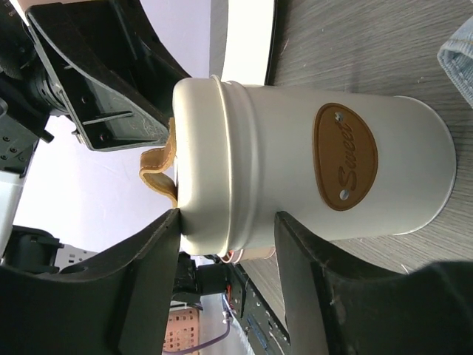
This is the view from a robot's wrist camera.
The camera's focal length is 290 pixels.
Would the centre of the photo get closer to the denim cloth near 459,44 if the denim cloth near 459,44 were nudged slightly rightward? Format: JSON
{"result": "no"}
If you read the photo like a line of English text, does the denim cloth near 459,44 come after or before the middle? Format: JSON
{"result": "after"}
